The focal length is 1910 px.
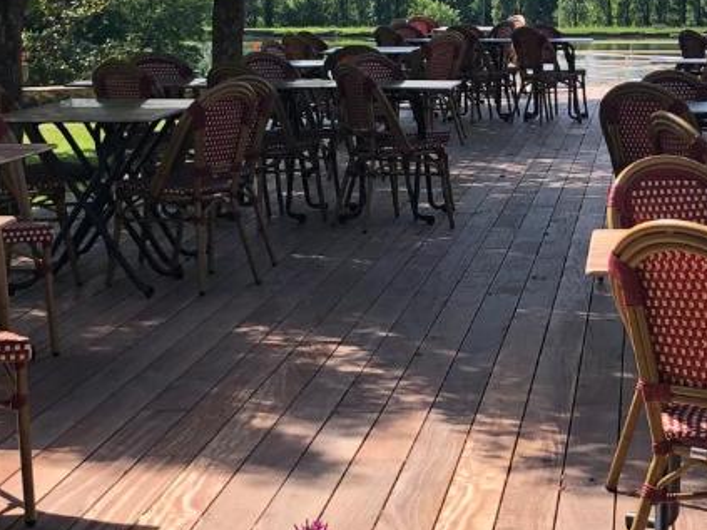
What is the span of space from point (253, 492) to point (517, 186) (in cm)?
746

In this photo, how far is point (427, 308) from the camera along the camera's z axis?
801 cm

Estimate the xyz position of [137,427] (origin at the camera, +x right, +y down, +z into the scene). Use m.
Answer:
(-0.66, 0.50, 5.98)

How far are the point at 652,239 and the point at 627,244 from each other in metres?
0.06

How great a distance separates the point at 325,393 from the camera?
640 cm

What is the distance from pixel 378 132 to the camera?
10.6 metres

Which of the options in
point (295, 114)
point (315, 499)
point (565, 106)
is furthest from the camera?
point (565, 106)

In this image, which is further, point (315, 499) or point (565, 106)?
point (565, 106)

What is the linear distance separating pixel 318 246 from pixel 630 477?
4.78m

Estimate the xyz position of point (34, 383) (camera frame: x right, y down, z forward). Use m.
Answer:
(-1.08, 0.40, 6.67)

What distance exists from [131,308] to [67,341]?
71 centimetres

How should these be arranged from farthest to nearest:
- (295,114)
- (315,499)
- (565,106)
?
(565,106), (295,114), (315,499)

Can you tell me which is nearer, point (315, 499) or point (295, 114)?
point (315, 499)

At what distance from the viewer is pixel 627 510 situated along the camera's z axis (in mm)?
4903

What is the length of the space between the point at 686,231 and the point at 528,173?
9.58 metres

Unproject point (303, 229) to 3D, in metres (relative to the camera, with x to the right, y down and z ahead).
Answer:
(-0.27, -0.19, 10.46)

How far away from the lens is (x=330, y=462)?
548 centimetres

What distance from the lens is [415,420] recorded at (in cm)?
600

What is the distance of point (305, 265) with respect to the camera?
363 inches

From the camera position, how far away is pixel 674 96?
8.65 m

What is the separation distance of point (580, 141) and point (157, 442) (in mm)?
10480

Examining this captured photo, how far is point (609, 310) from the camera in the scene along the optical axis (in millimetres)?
7744
